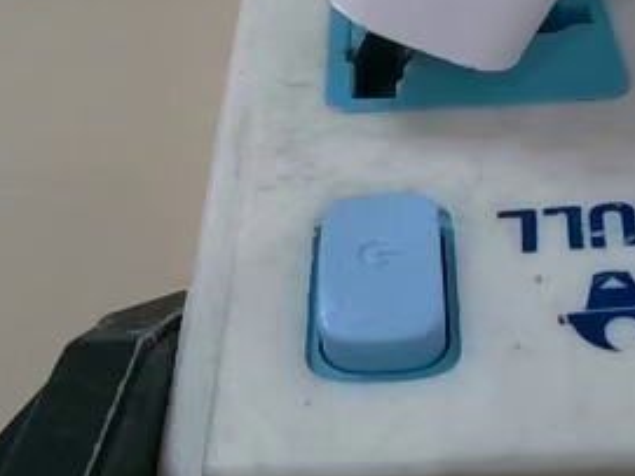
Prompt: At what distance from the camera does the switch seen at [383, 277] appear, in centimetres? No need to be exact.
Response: I'd estimate 8 centimetres.

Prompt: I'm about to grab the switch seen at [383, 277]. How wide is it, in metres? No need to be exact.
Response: My estimate is 0.01 metres.

